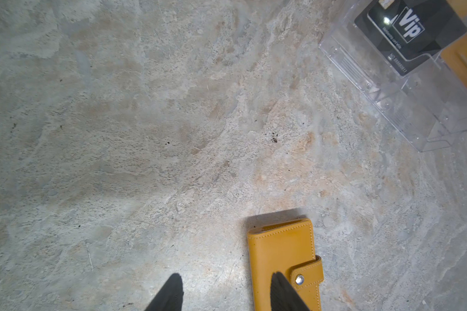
Relative to my fingers, the black Vip credit card is on my right.
The vertical component of the black Vip credit card's offset from the gripper axis, in the wrist image, is 12.3 centimetres up.
In the pointing direction, the distance still to close between the jaws and the black Vip credit card is 18.6 centimetres.
